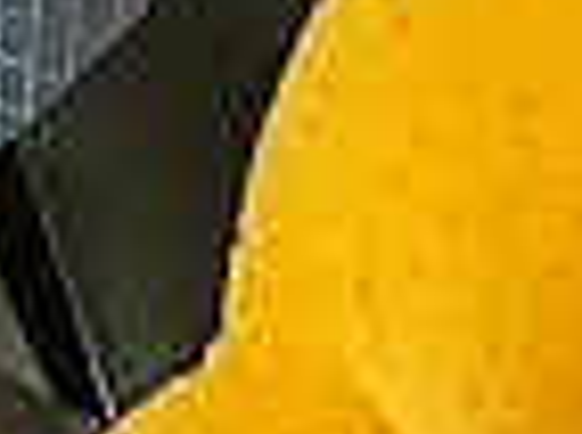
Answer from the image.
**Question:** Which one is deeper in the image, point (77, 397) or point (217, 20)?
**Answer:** Seen from the camera, of point (217, 20) and point (77, 397) the further one is point (77, 397).

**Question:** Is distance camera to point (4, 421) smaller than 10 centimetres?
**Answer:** no

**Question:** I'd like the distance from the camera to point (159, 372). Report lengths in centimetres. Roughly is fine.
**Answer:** The distance between the lens and point (159, 372) is 42 centimetres.

